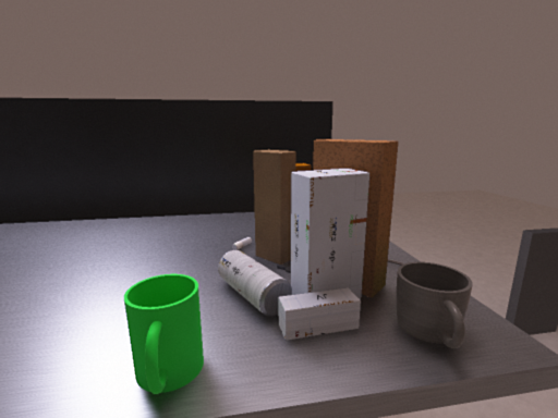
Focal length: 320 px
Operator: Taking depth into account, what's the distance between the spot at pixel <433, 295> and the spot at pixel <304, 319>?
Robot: 0.15 metres
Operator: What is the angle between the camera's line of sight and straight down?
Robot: 75 degrees
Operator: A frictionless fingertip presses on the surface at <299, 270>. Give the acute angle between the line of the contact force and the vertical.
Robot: 90 degrees
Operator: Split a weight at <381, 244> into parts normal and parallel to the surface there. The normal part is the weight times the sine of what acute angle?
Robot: 0 degrees
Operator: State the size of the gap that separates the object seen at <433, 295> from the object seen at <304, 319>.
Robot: 0.05 metres
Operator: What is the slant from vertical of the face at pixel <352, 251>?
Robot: 0 degrees
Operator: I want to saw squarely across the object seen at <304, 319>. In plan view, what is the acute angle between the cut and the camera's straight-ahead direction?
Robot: 14 degrees
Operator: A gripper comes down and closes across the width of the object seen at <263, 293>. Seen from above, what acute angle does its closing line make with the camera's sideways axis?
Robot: 35 degrees
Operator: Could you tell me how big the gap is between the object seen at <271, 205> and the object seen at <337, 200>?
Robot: 0.12 metres
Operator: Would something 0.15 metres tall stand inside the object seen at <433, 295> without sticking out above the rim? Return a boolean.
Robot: False
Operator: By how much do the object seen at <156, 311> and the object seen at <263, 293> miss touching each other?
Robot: 0.09 metres
